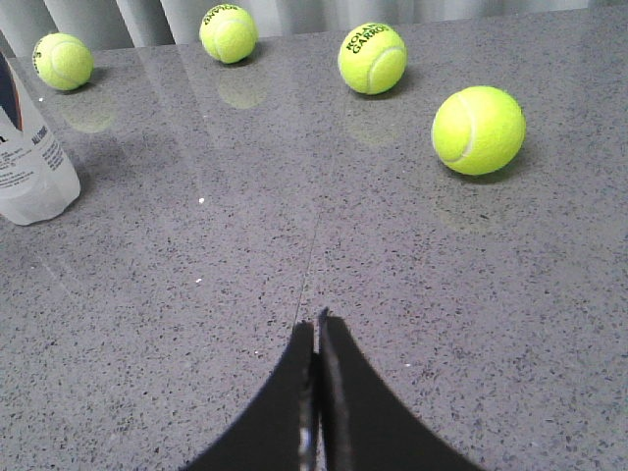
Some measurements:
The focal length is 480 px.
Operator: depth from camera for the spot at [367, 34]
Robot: 0.47 m.
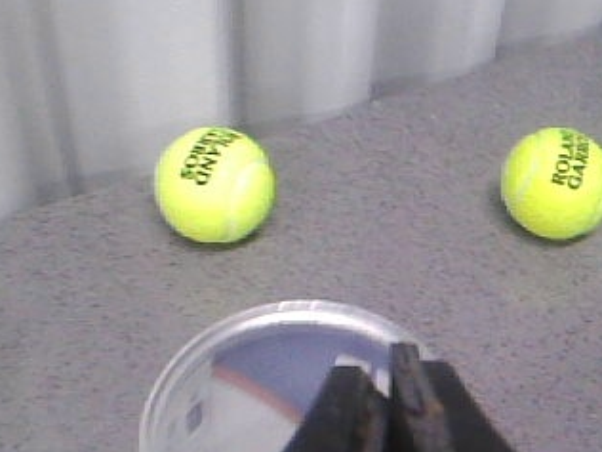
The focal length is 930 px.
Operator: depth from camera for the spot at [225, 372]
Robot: 0.26 m.
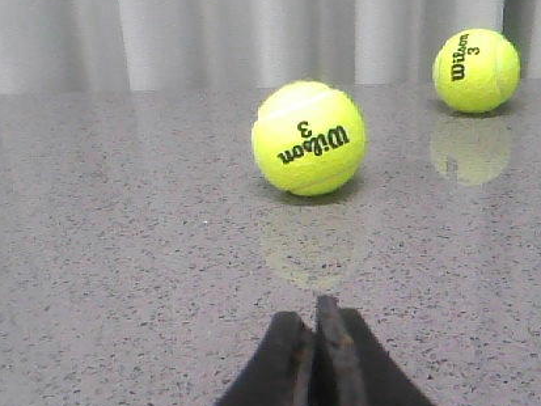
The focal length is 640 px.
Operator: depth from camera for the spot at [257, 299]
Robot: 0.29 m.
